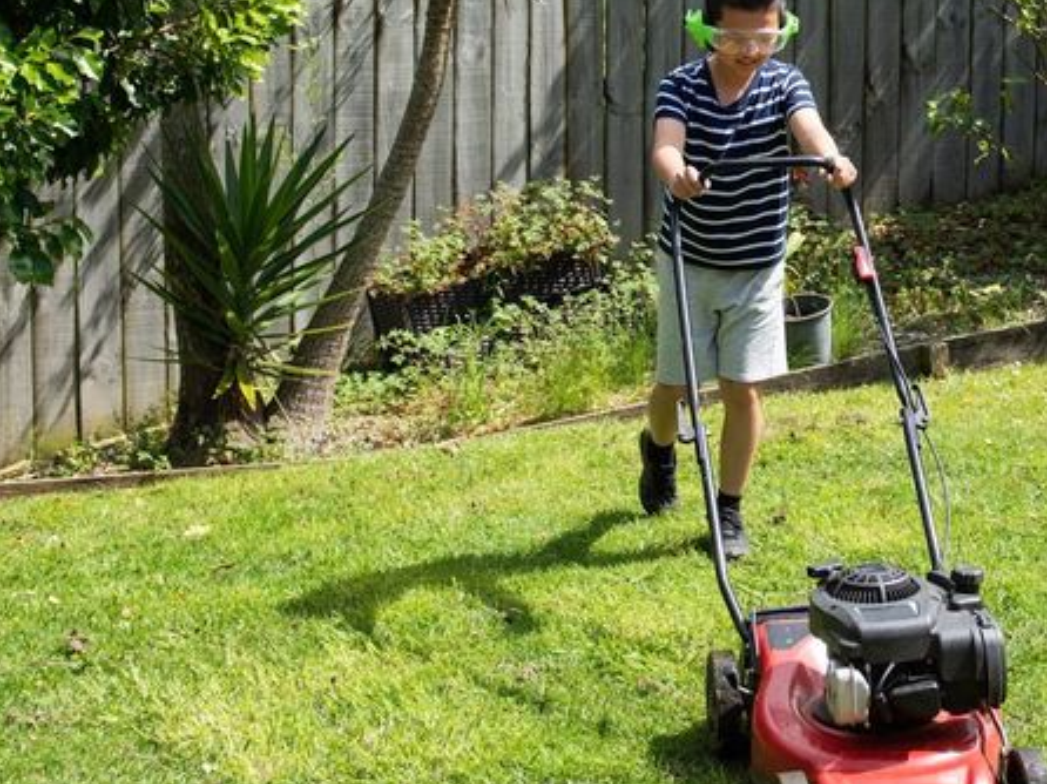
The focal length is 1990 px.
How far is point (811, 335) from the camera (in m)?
8.016
